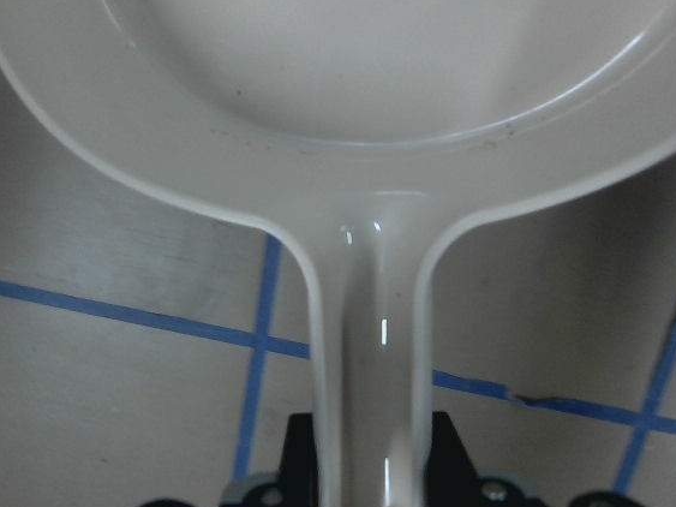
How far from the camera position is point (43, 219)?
12.93 inches

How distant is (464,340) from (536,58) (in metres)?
0.185

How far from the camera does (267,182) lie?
170 millimetres

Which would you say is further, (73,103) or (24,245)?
(24,245)

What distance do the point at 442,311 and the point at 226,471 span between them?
0.179 metres

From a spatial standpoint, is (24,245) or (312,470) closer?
(312,470)

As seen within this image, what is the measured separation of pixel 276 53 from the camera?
196mm

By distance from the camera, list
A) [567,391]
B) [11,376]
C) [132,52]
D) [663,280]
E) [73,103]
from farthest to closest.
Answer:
1. [11,376]
2. [567,391]
3. [663,280]
4. [132,52]
5. [73,103]

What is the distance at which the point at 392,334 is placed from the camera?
5.75 inches

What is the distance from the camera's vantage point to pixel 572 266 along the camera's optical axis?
12.45 inches

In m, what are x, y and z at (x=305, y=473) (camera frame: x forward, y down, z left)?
(0.121, 0.048, 0.007)

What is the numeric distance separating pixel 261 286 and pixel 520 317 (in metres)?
0.153

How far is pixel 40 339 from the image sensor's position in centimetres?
35.1

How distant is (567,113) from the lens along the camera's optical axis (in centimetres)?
18.1

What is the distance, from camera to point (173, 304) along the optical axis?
1.110ft

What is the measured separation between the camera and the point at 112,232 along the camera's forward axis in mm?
328

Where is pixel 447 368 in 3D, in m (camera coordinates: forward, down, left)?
(0.337, 0.069, -0.066)

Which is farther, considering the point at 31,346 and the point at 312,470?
the point at 31,346

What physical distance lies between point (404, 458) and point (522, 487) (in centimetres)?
3.9

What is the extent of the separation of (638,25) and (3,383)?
39.8 cm

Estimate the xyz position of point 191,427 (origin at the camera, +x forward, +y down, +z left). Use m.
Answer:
(0.361, 0.113, 0.095)

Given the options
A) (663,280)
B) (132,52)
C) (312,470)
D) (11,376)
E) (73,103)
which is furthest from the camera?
(11,376)

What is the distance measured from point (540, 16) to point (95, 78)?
14.6 cm
